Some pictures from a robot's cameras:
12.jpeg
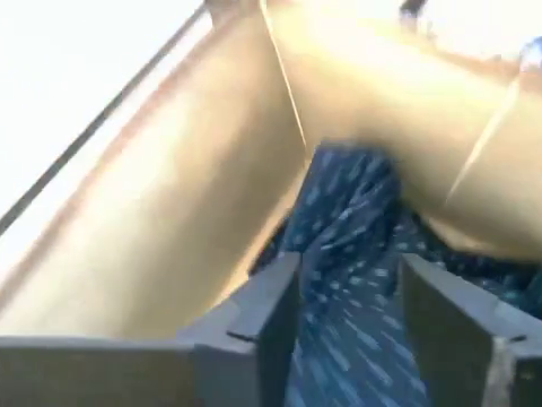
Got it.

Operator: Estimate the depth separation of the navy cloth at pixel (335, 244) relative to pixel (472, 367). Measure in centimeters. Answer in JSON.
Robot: {"estimate_cm": 20.6}
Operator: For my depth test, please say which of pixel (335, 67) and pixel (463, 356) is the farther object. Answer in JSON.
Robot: {"estimate": "pixel (335, 67)"}
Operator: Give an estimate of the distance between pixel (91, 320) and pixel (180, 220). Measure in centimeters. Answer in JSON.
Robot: {"estimate_cm": 7.6}
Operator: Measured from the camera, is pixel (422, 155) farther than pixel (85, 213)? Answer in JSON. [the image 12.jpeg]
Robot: {"estimate": true}
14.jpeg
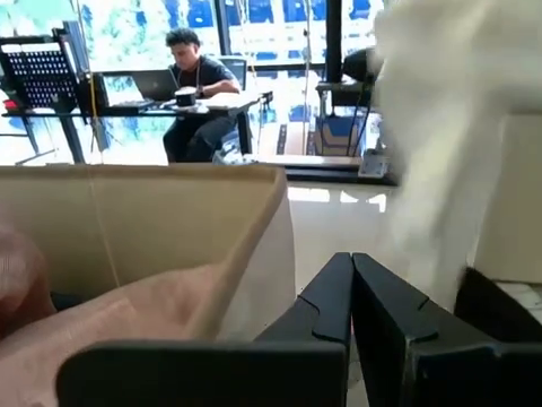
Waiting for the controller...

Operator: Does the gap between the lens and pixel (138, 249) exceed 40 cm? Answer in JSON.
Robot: {"estimate": false}
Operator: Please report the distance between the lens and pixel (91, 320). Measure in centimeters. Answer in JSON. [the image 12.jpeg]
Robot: {"estimate_cm": 21.9}
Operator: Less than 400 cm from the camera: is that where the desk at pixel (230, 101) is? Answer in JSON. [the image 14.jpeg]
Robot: {"estimate": true}
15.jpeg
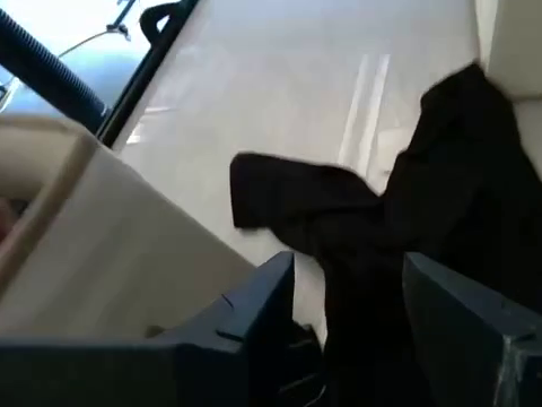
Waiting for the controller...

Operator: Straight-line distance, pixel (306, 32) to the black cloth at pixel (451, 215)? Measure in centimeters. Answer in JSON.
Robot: {"estimate_cm": 34.2}
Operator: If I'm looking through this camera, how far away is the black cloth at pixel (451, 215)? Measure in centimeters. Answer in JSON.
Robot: {"estimate_cm": 27.5}
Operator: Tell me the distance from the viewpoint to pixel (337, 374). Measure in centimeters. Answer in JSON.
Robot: {"estimate_cm": 26.1}
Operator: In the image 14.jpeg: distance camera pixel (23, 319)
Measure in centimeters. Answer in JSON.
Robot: {"estimate_cm": 20.6}
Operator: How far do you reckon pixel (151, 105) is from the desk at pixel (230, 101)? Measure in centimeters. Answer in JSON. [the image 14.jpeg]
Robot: {"estimate_cm": 46.1}
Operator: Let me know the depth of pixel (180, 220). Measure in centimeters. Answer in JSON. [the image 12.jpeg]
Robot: {"estimate_cm": 24.7}
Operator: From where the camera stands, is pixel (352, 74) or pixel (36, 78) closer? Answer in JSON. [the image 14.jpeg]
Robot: {"estimate": "pixel (352, 74)"}
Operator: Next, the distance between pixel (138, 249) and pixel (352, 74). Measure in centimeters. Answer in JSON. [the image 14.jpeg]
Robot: {"estimate_cm": 96.1}
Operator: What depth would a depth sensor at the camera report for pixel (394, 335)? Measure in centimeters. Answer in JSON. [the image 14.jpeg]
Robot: {"estimate_cm": 6.2}
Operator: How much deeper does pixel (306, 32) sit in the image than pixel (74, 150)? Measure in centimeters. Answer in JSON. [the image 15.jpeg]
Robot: {"estimate_cm": 32.8}
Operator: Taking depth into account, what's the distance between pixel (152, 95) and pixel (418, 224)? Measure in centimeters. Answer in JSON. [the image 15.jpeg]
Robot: {"estimate_cm": 43.1}
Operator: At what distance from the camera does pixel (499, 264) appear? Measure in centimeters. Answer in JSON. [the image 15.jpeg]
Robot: {"estimate_cm": 25.3}
